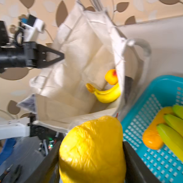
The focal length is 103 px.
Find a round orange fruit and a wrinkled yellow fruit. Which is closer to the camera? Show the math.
Round orange fruit: pixel (111, 76), depth ≈ 42.3 cm
Wrinkled yellow fruit: pixel (91, 148), depth ≈ 7.0 cm
Comparison: 7.0 < 42.3
Answer: wrinkled yellow fruit
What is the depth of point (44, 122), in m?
0.208
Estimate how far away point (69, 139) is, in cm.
7.7
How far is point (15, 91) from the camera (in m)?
0.642
